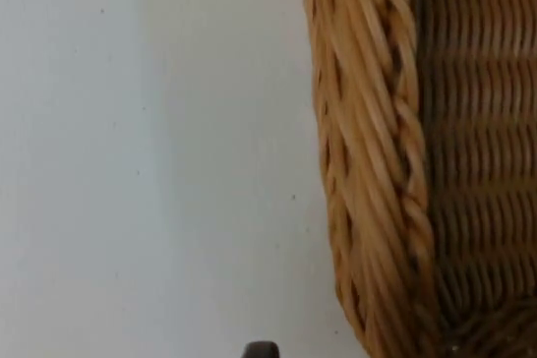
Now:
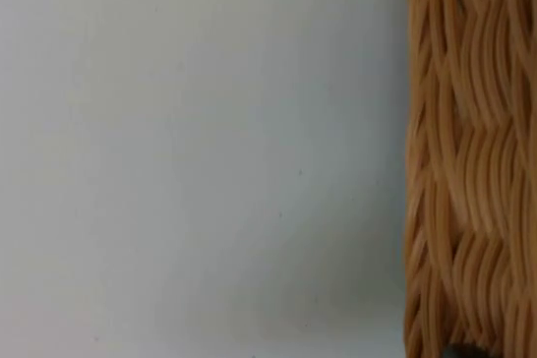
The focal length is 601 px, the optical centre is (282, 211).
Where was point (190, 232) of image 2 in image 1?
[180, 276]
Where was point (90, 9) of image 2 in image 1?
[43, 79]
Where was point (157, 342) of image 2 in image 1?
out of view
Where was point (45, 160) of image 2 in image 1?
[19, 230]
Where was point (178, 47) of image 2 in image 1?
[139, 98]
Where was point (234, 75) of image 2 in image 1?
[204, 113]
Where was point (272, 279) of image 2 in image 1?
[280, 311]
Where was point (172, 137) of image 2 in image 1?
[146, 186]
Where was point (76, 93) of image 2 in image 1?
[40, 161]
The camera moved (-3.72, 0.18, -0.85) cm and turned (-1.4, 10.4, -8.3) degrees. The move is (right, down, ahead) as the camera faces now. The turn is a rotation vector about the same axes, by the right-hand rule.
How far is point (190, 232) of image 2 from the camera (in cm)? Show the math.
Same point in image 1: (180, 276)
Lens distortion: small
With the camera's turn undone = (180, 276) rotated by (1.4, -10.4, 8.3) degrees = (56, 240)
Shift in x = 56 - 190 = -134 px
Pixels from centre = 56 - 282 = -226 px
Depth = (focal length * move right - pixels from centre * move ahead) / shift = (601 * (-3.72) - (-226) * (-0.85)) / (-134) = (-2235.72 - 192.1) / (-134) = -2427.82 / (-134) = 18.1 cm
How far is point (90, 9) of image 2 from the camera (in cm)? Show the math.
Same point in image 1: (43, 79)
Lens distortion: small
With the camera's turn undone = (43, 79) rotated by (1.4, -10.4, 8.3) degrees = (-71, 5)
Shift in x = -71 - 90 = -161 px
Pixels from centre = -71 - 282 = -353 px
Depth = (focal length * move right - pixels from centre * move ahead) / shift = (601 * (-3.72) - (-353) * (-0.85)) / (-161) = (-2235.72 - 300.05) / (-161) = -2535.77 / (-161) = 15.8 cm
